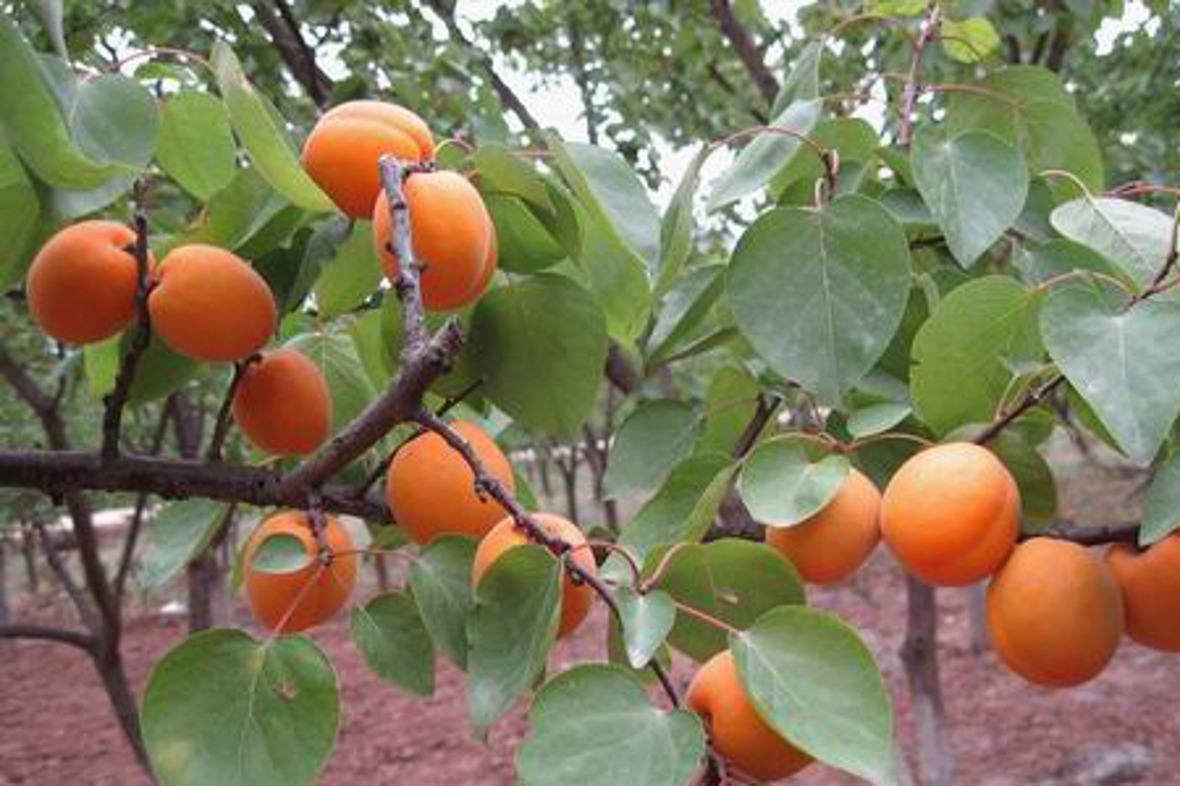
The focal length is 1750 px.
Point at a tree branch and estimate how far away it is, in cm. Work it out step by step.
Location: (413, 357)
Edge pixels: (302, 506), (420, 166)
Span in pixels = sqrt((420 - 302)^2 + (506 - 166)^2) = 360 px
Actual span ≈ 10.3 cm
Depth = focal length * actual span / span in pixels = 1750 * 10.3 / 360 = 50.1 cm
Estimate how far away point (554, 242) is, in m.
0.607
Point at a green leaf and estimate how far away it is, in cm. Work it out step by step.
Location: (822, 292)
Edge pixels: (795, 378), (848, 197)
Span in pixels = sqrt((848 - 795)^2 + (378 - 197)^2) = 189 px
Actual span ≈ 6.1 cm
Depth = focal length * actual span / span in pixels = 1750 * 6.1 / 189 = 56.5 cm
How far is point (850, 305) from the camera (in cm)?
56.5
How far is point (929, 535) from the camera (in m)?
0.542
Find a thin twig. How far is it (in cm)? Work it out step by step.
Location: (135, 339)
Edge pixels: (111, 459), (140, 182)
Span in pixels = sqrt((140 - 111)^2 + (459 - 182)^2) = 279 px
Actual span ≈ 9.4 cm
Depth = focal length * actual span / span in pixels = 1750 * 9.4 / 279 = 59.0 cm
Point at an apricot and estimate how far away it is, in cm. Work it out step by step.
Location: (1055, 611)
Edge pixels: (1034, 538), (1073, 685)
Span in pixels = sqrt((1073 - 1034)^2 + (685 - 538)^2) = 152 px
Actual span ≈ 4.7 cm
Depth = focal length * actual span / span in pixels = 1750 * 4.7 / 152 = 54.1 cm
